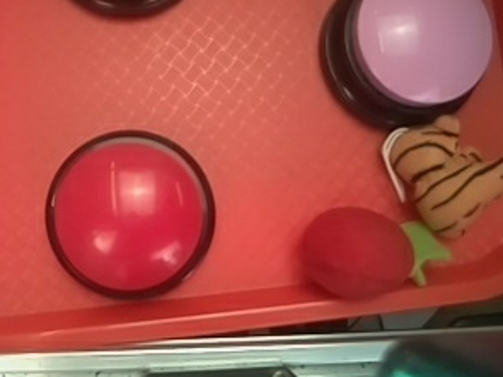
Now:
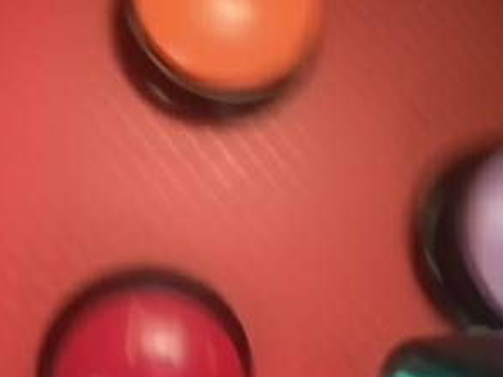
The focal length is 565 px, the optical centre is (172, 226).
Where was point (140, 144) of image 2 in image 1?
[91, 46]
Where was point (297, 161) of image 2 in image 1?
[218, 30]
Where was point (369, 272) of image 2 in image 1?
[295, 104]
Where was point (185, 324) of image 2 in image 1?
[147, 163]
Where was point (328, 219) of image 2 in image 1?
[253, 70]
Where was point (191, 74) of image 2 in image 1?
out of view
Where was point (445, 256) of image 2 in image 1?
[351, 74]
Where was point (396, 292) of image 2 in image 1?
[322, 116]
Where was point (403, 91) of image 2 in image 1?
out of view
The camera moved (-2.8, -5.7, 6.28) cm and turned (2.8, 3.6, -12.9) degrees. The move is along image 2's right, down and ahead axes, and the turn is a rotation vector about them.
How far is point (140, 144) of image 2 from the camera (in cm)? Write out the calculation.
In image 1: (91, 46)
Lens distortion: small
Corrected for the turn = (91, 46) rotated by (-2.8, -3.6, 12.9) degrees = (95, 57)
Shift in y = 57 - 144 = -87 px
Pixels from centre = 57 - 226 = -169 px
Depth = (focal length × move down - pixels from centre × move ahead) / shift = (565 × (-5.7) - (-169) × 6.28) / (-87) = (-3220.5 - (-1061.32)) / (-87) = -2159.18 / (-87) = 24.8 cm
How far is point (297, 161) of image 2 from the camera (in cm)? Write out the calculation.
In image 1: (218, 30)
Lens distortion: small
Corrected for the turn = (218, 30) rotated by (-2.8, -3.6, 12.9) degrees = (221, 72)
Shift in y = 72 - 161 = -89 px
Pixels from centre = 72 - 226 = -154 px
Depth = (focal length × move down - pixels from centre × move ahead) / shift = (565 × (-5.7) - (-154) × 6.28) / (-89) = (-3220.5 - (-967.12)) / (-89) = -2253.38 / (-89) = 25.3 cm
